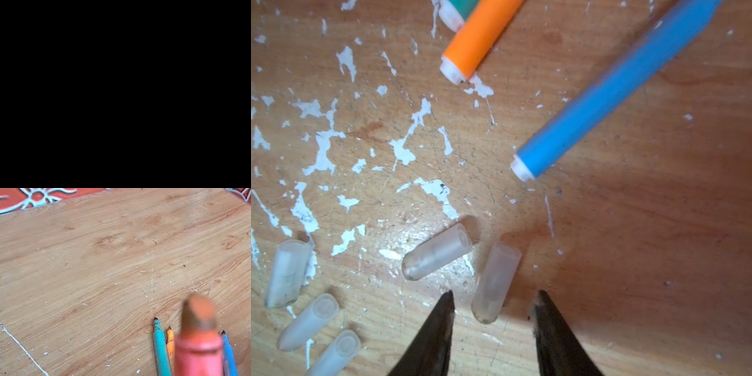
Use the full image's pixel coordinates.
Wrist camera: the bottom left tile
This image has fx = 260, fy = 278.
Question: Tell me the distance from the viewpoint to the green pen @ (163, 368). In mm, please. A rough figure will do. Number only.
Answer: 298

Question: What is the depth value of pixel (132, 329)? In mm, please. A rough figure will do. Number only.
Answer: 356

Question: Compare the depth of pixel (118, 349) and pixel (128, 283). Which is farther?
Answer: pixel (128, 283)

